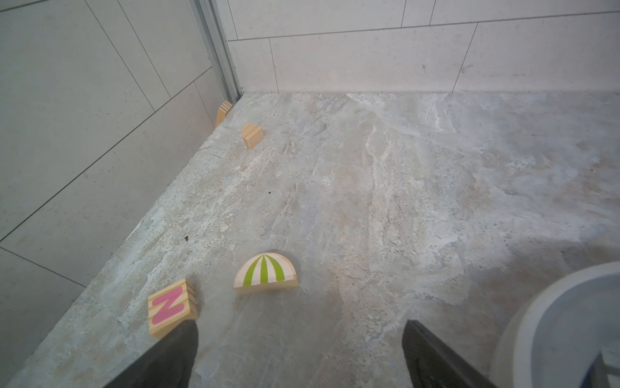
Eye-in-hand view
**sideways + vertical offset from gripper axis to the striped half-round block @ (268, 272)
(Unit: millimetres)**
To center the striped half-round block @ (268, 272) on the tool axis, the gripper moves 23 millimetres left and 32 millimetres down.

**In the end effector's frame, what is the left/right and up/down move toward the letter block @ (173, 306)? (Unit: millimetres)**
To line the gripper up with the letter block @ (173, 306) in its own frame, it should move 94 millimetres left and 49 millimetres down.

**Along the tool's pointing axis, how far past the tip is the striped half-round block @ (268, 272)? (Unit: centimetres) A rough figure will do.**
Close to 7 centimetres.

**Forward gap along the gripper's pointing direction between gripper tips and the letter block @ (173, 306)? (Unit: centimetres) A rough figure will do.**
That'd be 6 centimetres.

